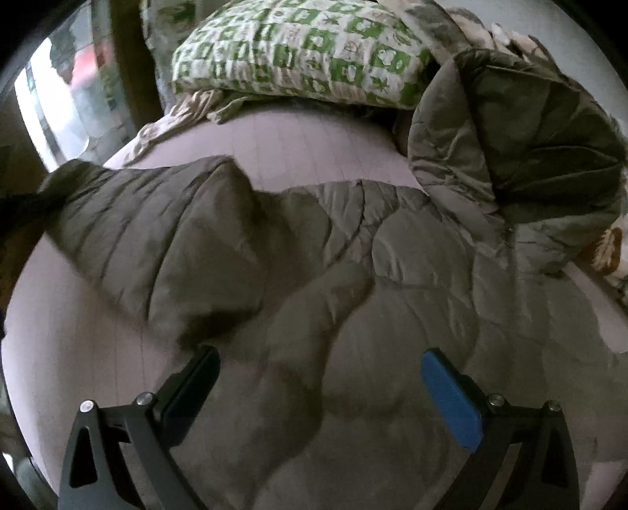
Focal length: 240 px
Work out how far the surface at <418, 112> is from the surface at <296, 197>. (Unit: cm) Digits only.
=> 15.0
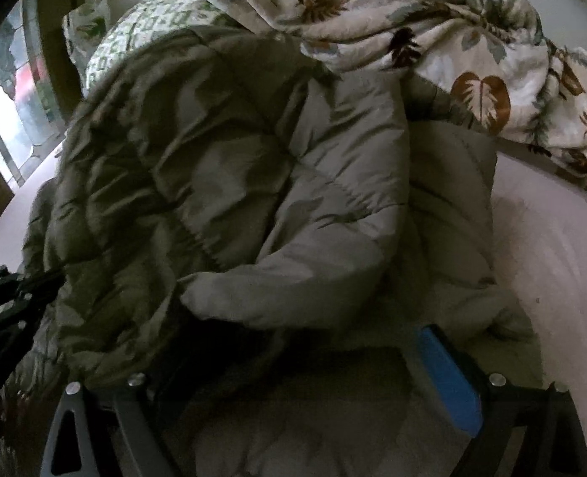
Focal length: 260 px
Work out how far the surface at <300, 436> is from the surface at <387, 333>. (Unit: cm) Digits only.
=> 6.9
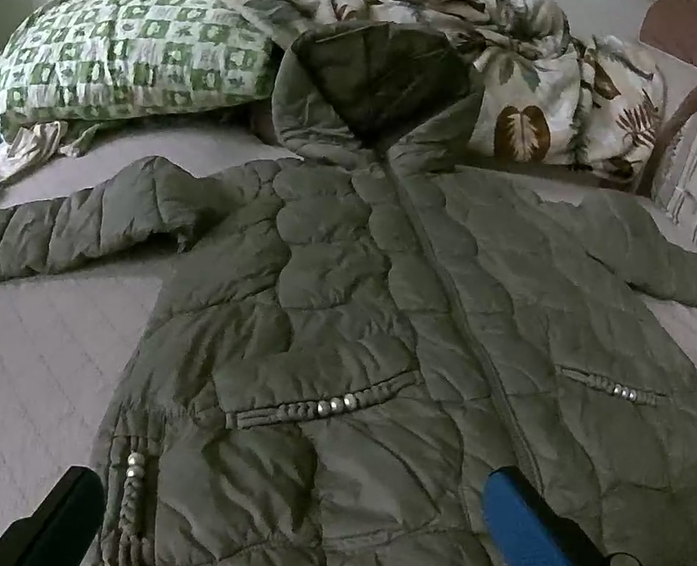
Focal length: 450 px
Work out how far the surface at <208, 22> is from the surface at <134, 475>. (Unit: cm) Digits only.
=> 61.7
